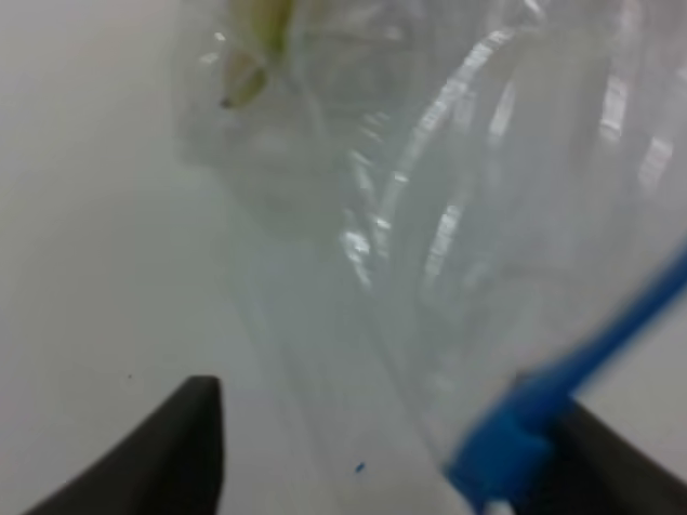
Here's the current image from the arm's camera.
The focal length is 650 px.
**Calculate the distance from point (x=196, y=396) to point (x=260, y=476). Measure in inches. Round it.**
Around 4 inches, point to point.

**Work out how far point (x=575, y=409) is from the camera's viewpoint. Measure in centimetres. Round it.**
Maybe 10 centimetres.

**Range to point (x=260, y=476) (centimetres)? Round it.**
About 19 centimetres.

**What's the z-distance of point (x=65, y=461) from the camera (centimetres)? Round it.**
About 21 centimetres.

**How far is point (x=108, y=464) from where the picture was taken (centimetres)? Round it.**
It's about 9 centimetres away.

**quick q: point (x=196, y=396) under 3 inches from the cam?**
no

